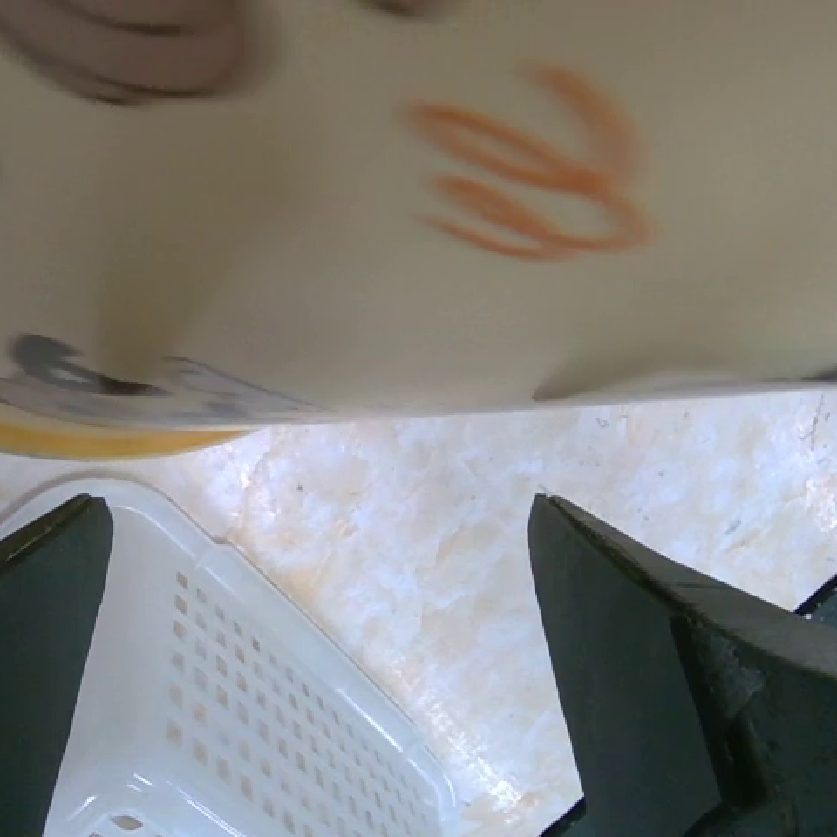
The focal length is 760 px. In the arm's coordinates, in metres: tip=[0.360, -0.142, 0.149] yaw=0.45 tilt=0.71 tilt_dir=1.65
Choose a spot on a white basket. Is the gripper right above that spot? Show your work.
White basket: pixel (241, 736)
Going straight down, the gripper lands at: (209, 398)
Offset right in the picture: about -0.004 m
Offset up in the picture: about -0.095 m
Picture right, in the arm's axes = (cos(yaw), sin(yaw)) = (cos(0.45), sin(0.45)) = (0.900, 0.435)
Picture up, in the arm's axes = (-sin(yaw), cos(yaw)) = (-0.435, 0.900)
Move = offset right * picture right + offset up * picture up = -0.004 * (0.900, 0.435) + (-0.095) * (-0.435, 0.900) = (0.038, -0.087) m
Goal = tip + move = (0.360, -0.142) + (0.038, -0.087) = (0.398, -0.229) m
Distance to move = sqrt(0.038^2 + (-0.087)^2) = 0.095 m
Lined up (within 0.02 m)? 0.095 >= 0.02, so no
